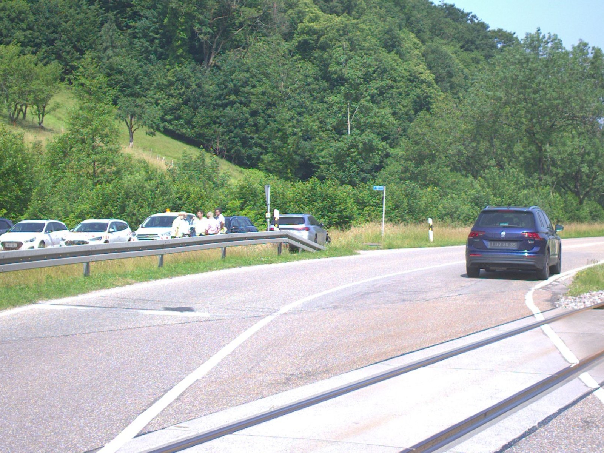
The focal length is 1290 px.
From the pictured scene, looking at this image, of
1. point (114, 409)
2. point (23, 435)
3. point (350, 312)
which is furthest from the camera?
point (350, 312)

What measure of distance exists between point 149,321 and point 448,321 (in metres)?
3.77

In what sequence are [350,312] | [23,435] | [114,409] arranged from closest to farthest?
[23,435], [114,409], [350,312]

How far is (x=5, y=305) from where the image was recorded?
1666 centimetres

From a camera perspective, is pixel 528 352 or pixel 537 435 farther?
pixel 528 352

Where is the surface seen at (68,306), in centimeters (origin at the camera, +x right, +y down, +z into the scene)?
(-305, 104, 1693)

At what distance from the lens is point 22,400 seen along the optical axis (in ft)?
31.3

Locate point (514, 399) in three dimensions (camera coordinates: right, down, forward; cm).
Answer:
(166, 134, 1009)

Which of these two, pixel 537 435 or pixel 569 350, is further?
pixel 569 350

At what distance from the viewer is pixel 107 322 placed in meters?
15.2

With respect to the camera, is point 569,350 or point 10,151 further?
point 10,151

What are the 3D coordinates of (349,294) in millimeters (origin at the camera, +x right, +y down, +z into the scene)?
(776, 1099, 20991)

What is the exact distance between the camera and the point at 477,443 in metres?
8.06

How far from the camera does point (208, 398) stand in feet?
31.8

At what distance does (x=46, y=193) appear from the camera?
63983mm

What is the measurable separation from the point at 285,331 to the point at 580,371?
13.7ft

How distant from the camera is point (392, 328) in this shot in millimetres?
15324

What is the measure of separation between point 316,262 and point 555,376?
61.9 ft

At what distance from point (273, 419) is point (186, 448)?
112 cm

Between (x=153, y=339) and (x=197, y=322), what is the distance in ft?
6.74

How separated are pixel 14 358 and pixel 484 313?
784cm

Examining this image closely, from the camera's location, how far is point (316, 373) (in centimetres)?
1139

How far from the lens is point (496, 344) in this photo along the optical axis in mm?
13920
